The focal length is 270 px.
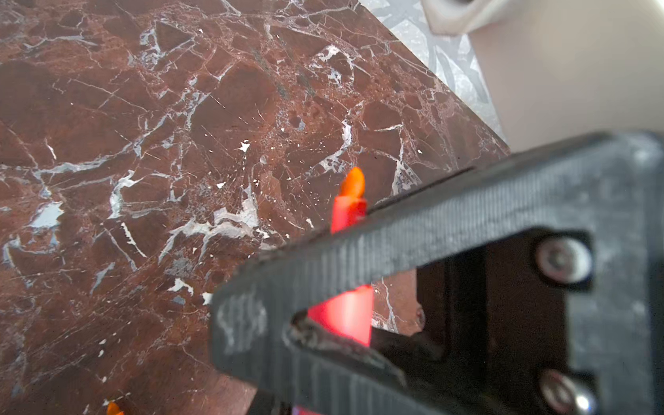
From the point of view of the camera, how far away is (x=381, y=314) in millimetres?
251

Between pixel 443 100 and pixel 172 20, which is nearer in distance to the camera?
pixel 172 20

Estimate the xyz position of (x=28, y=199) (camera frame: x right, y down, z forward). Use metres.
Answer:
(-0.217, -0.006, 0.180)

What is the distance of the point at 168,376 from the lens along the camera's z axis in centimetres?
17.0

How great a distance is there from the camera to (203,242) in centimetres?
21.5

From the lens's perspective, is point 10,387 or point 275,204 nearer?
point 10,387

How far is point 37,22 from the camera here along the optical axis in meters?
0.24

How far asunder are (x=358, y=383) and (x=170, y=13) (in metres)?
0.41

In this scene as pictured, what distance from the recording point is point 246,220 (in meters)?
0.24

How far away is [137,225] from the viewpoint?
0.657ft

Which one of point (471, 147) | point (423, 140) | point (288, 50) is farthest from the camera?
point (471, 147)

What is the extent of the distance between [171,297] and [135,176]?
0.10m

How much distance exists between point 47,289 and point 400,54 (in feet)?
1.80

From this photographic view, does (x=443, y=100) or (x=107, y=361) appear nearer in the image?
(x=107, y=361)

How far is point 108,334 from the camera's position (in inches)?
6.57

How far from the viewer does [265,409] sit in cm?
6.4

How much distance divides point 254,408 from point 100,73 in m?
0.32

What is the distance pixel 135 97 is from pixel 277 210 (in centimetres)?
16.9

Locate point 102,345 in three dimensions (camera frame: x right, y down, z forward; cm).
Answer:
(-14.7, 8.3, 16.3)

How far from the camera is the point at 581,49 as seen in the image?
0.07m

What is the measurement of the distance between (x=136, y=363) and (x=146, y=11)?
34.6cm

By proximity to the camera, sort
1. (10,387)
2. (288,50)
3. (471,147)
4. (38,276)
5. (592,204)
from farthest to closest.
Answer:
1. (471,147)
2. (288,50)
3. (38,276)
4. (10,387)
5. (592,204)

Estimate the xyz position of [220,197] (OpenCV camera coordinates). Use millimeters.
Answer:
(-102, -9, 238)
